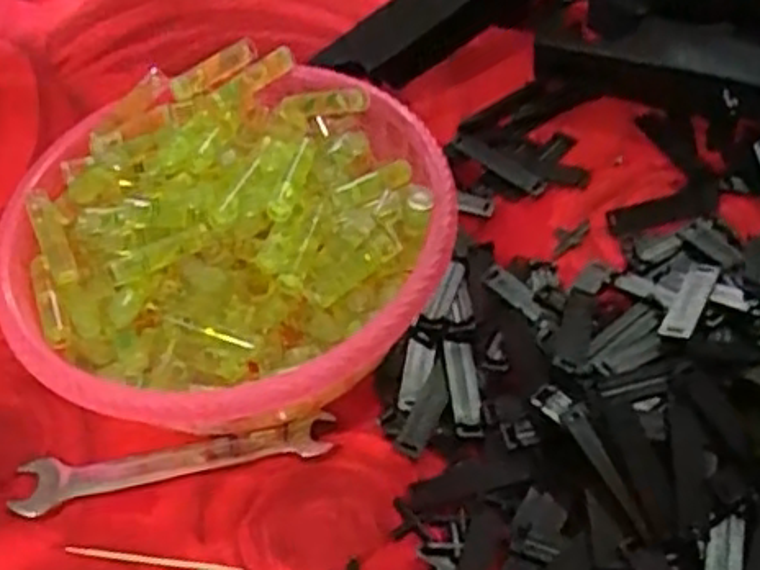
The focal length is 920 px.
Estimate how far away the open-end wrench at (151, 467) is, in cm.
32.9
